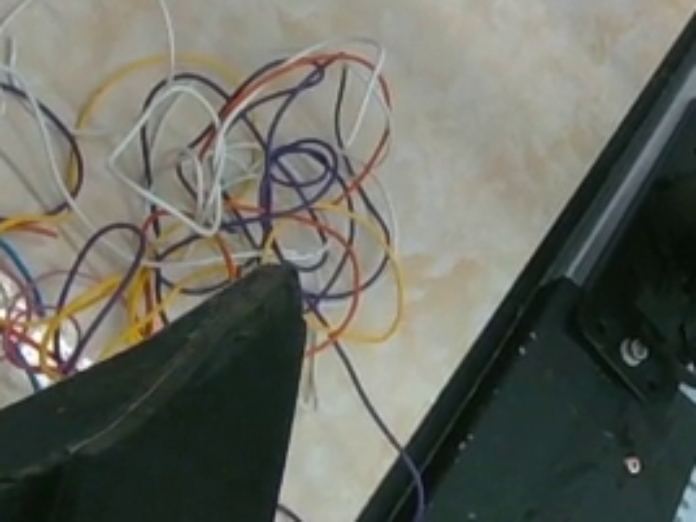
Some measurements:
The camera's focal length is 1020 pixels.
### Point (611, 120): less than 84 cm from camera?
Yes.

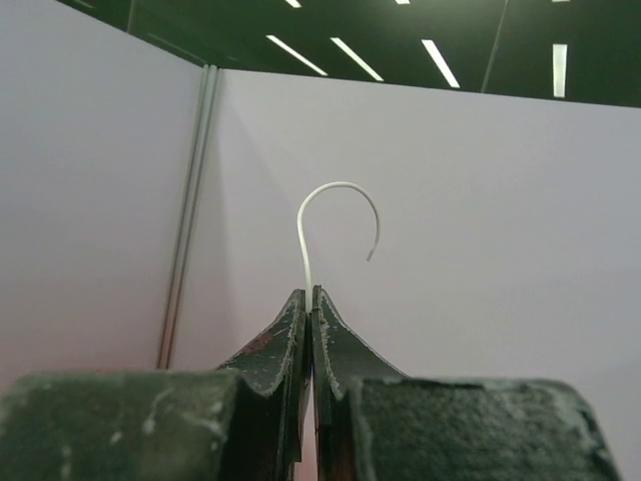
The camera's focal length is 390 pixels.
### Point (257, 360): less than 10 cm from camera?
Yes.

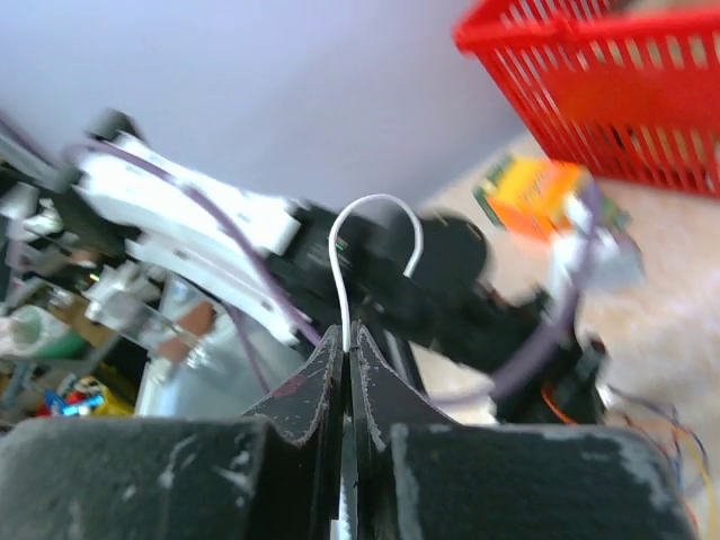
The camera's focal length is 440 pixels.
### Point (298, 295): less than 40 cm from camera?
Yes.

